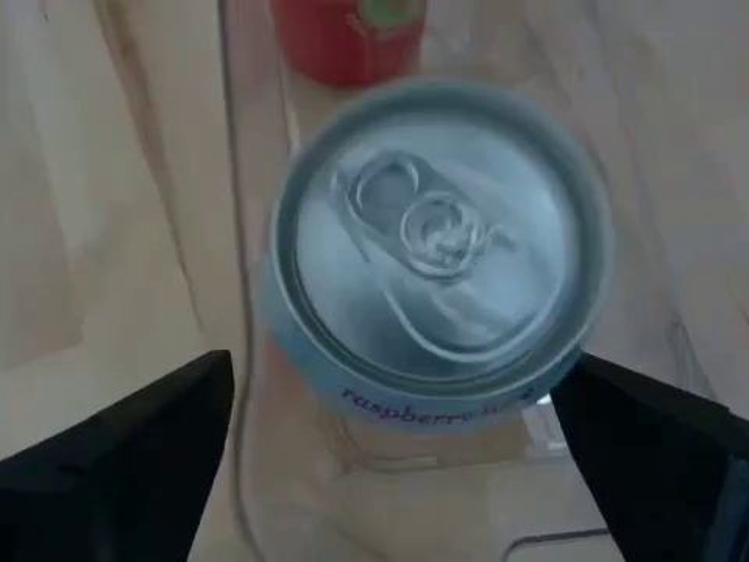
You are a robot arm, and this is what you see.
Along the approach vector, what's the offset from the TCP to the red Fanta can @ (x=348, y=39)? Tell me briefly.
Answer:
108mm.
What's the left-right separation from the fingertips to the gripped can @ (x=439, y=259)? Tell me briefly.
Answer:
It comes to 6mm right.
In the end effector's frame, what is the left/right and up/down move toward the red Fanta can @ (x=348, y=39)? Tell me briefly.
Answer:
Translate 8mm left and 77mm up.
Depth to the gripped can @ (x=439, y=259), please. Tell me briefly.
Answer:
Roughly 82mm.
